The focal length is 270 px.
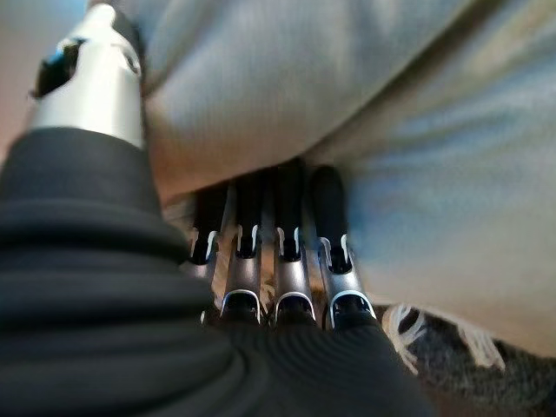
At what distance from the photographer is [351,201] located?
0.113 meters

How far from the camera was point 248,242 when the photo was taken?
0.110m

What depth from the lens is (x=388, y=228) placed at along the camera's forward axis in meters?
0.106

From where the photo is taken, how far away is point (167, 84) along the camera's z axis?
0.090 metres

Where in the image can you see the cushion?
[391,130]

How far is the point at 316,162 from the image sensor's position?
11.6cm
